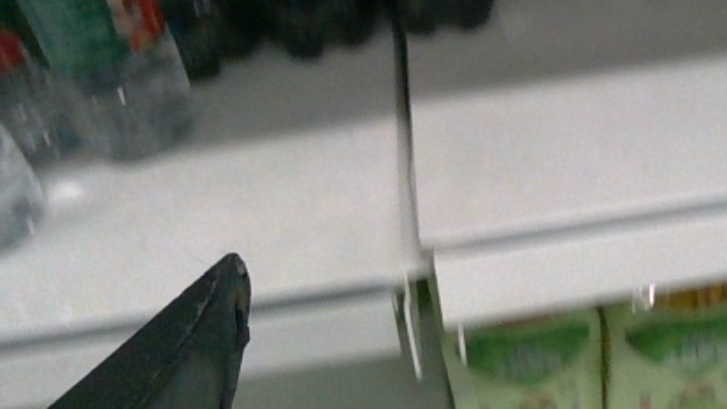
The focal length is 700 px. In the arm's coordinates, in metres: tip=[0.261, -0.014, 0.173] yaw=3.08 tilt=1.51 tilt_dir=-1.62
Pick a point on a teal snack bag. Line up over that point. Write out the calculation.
Teal snack bag: pixel (524, 381)
Where the gripper would land: below the picture
Gap right in the picture ≈ -0.010 m
Gap up in the picture ≈ 0.196 m
Picture right, in the arm's axes = (cos(yaw), sin(yaw)) = (cos(3.08), sin(3.08)) = (-0.998, 0.062)
Picture up, in the arm's axes = (-sin(yaw), cos(yaw)) = (-0.062, -0.998)
Move = gap right × picture right + gap up × picture up = -0.010 × (-0.998, 0.062) + 0.196 × (-0.062, -0.998) = (-0.002, -0.196) m
Goal = tip + move = (0.261, -0.014) + (-0.002, -0.196) = (0.259, -0.210) m
Distance to move = √((-0.002)² + (-0.196)²) = 0.196 m
Lined up before the move (within 0.02 m)? 0.196 ≥ 0.02, so no
